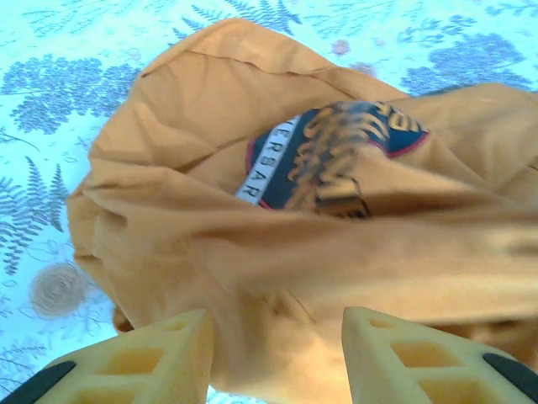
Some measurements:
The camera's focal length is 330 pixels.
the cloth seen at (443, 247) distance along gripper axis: 3.5 cm.
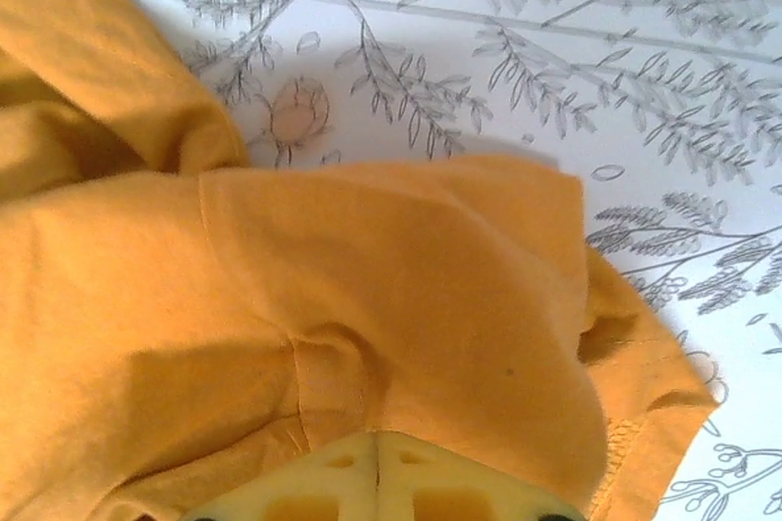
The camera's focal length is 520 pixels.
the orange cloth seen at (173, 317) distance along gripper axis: 3.5 cm.
